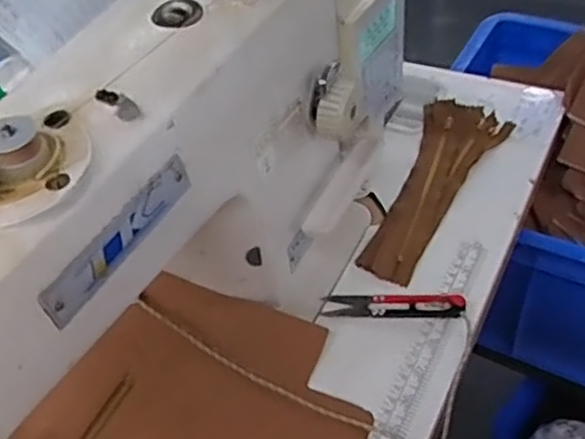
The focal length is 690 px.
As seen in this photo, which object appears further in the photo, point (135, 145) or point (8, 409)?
point (135, 145)

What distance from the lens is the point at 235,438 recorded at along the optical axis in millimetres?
446

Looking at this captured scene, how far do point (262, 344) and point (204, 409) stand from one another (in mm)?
63

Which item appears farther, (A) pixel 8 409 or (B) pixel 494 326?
(B) pixel 494 326

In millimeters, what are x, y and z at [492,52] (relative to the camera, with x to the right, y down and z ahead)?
(252, -209, 895)

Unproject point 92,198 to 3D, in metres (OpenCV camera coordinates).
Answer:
(-0.093, -0.010, 0.318)

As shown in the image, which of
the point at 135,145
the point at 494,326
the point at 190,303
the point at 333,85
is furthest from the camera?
the point at 494,326

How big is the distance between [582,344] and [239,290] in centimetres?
38.6

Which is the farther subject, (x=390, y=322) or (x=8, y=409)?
(x=390, y=322)

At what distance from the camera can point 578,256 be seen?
0.614 m

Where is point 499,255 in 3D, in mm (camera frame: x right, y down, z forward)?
(161, 28, 539)

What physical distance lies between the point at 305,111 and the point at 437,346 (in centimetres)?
18.9

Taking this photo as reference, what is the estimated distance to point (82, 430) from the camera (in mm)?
462

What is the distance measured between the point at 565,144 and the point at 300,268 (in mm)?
294

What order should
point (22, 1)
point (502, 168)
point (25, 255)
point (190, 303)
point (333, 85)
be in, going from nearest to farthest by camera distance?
point (25, 255) → point (333, 85) → point (190, 303) → point (502, 168) → point (22, 1)

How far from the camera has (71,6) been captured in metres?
0.661

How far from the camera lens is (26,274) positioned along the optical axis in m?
0.295

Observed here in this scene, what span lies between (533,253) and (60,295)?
0.467 meters

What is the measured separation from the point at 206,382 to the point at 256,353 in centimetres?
4.2

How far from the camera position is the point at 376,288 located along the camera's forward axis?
0.524m

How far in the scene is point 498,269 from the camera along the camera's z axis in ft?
1.771

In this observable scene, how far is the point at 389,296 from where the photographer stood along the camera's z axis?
0.515 metres

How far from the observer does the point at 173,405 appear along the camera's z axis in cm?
46.3
